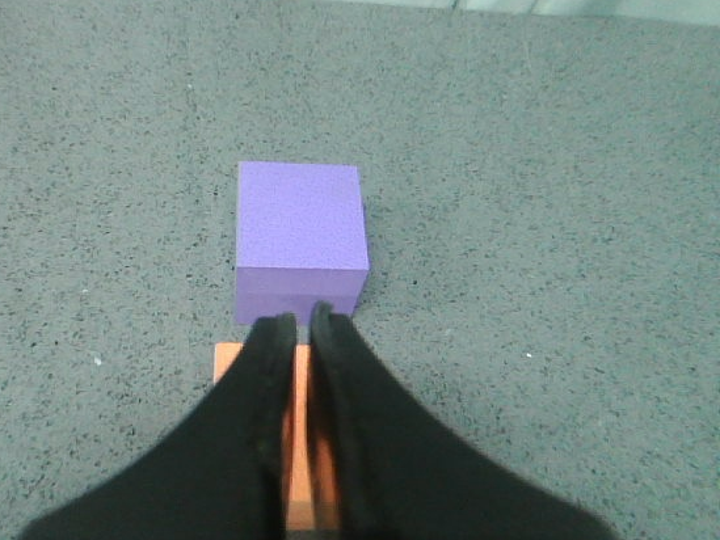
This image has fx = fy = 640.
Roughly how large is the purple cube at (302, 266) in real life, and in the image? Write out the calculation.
Real size ≈ 8.1 cm
Opposite edges: (301, 323), (304, 164)
Apparent size = √((304 - 301)² + (323 - 164)²) = 159 px
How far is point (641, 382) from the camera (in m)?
0.337
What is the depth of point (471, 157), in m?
0.415
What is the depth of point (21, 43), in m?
0.432
